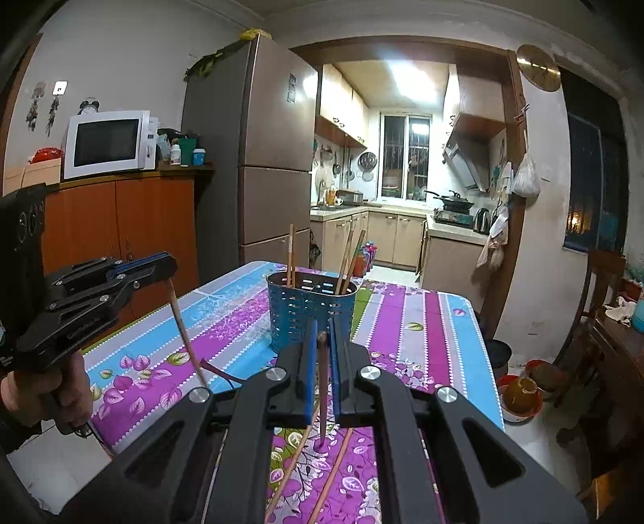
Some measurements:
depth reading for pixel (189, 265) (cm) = 106.0
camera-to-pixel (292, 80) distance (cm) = 102.2
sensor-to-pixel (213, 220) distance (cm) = 111.4
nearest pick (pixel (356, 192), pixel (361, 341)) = pixel (361, 341)
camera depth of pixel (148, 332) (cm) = 43.4
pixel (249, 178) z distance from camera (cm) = 98.6
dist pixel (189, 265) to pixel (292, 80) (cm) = 108.3
